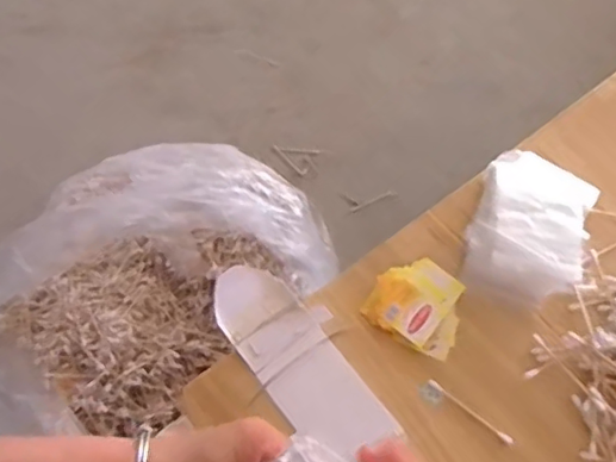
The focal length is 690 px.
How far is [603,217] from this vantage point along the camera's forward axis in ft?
1.91

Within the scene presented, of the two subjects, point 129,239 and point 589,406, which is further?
point 129,239

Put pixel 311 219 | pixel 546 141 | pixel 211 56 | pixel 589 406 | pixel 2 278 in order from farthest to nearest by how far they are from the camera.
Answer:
pixel 211 56
pixel 311 219
pixel 2 278
pixel 546 141
pixel 589 406

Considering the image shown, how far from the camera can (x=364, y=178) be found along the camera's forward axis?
3.660 feet

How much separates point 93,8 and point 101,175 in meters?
0.44

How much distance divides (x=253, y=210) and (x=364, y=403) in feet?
1.40

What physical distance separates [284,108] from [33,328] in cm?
56.1

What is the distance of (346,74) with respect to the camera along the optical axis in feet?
4.00

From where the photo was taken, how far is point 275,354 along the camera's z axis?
0.51 metres

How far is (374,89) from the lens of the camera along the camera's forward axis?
1.20m

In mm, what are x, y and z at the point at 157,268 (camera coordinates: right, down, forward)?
(-203, 51, 921)

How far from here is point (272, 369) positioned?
1.668ft

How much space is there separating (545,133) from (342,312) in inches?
9.65

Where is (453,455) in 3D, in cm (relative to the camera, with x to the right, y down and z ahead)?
(10.2, 15.8, 50.2)

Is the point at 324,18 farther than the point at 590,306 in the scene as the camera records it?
Yes

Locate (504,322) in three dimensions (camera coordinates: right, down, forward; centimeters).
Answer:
(14.5, 6.8, 53.0)

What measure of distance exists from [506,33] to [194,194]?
0.71 metres

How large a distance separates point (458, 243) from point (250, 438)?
261mm

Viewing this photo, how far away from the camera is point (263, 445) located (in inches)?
14.65

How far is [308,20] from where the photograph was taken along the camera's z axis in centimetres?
127.7

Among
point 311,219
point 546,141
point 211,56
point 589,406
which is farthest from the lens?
point 211,56

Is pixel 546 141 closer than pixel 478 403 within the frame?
No

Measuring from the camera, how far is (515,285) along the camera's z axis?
1.742ft
